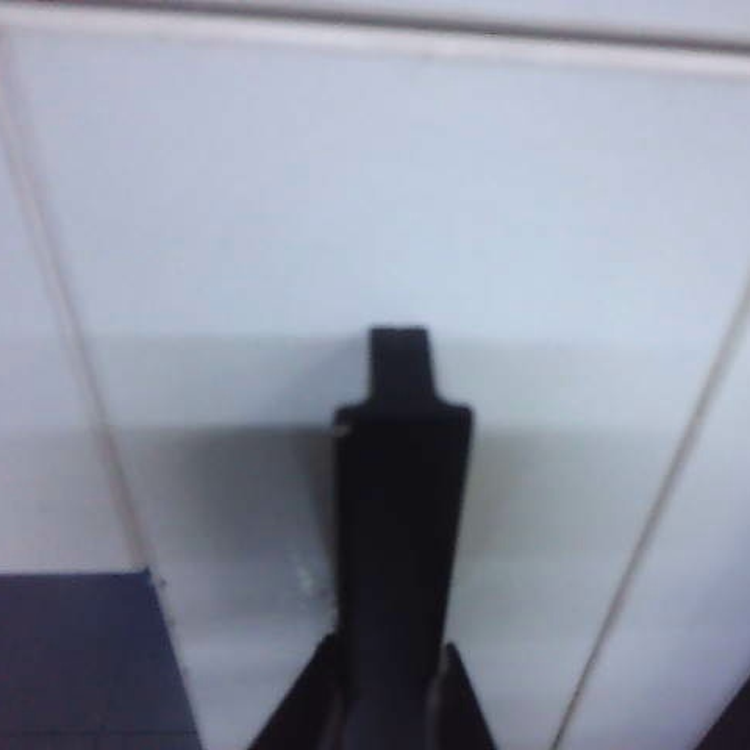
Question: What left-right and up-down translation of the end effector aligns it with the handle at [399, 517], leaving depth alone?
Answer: Go 0.4 centimeters to the right and 2.6 centimeters up.

